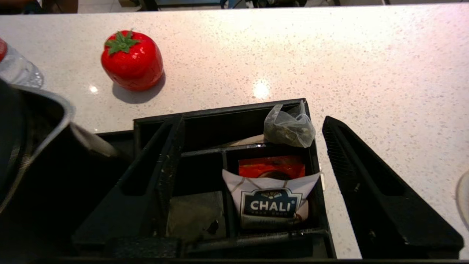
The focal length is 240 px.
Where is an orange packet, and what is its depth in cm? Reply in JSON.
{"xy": [272, 166], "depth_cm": 21.6}
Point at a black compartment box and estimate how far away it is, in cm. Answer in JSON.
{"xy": [205, 183], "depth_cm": 25.8}
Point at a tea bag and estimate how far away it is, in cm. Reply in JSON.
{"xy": [289, 127], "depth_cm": 19.7}
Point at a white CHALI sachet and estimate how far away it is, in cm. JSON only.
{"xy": [271, 203], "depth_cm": 19.9}
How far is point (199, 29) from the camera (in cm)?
37.0
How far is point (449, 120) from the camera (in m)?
0.301
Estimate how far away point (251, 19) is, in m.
0.370
